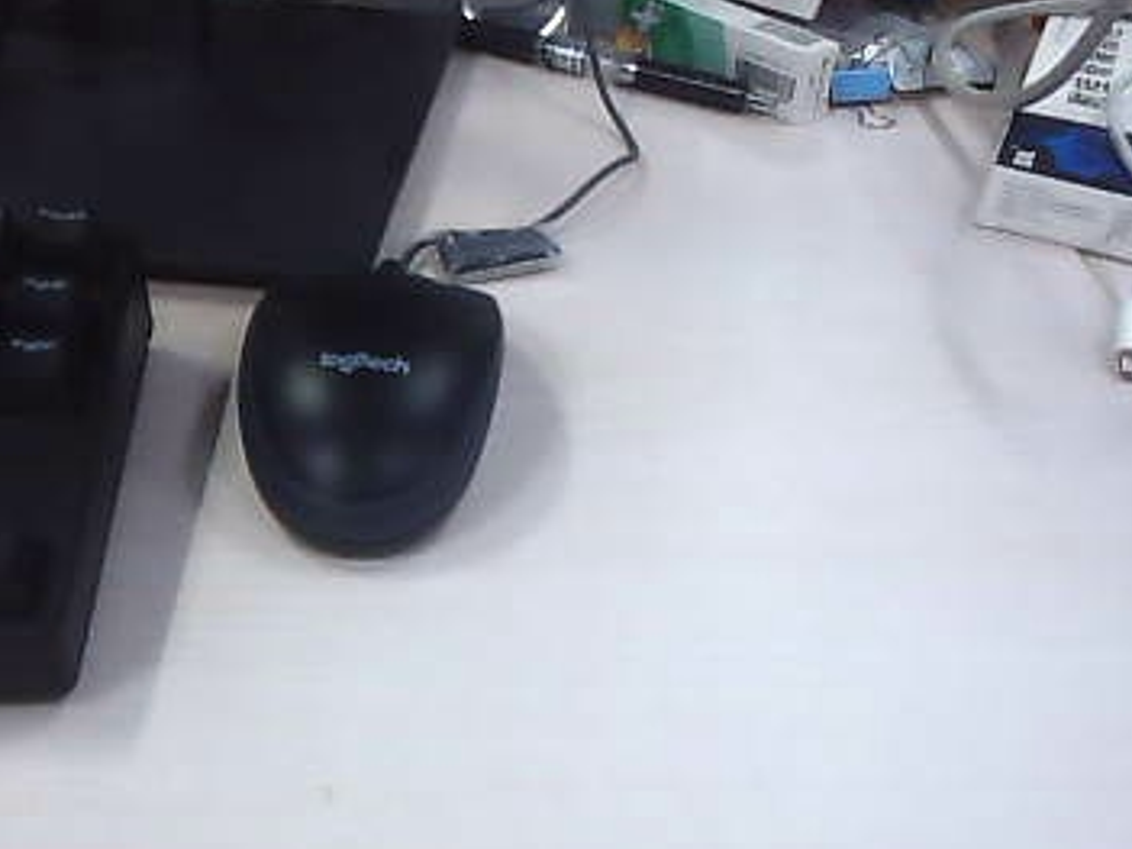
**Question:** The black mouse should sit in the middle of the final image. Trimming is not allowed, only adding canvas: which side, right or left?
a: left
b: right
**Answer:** a: left

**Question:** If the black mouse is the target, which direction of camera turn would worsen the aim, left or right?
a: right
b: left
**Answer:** a: right

